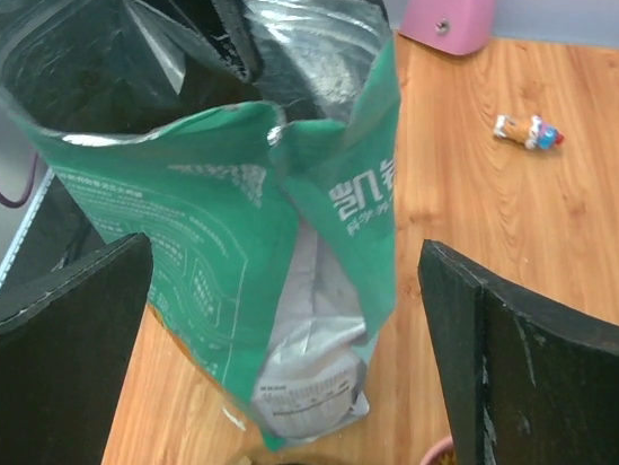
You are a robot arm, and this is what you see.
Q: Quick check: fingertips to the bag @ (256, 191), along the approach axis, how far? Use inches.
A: Close to 1.1 in.
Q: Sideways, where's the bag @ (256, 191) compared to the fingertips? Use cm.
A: Something like 1.1 cm to the left.
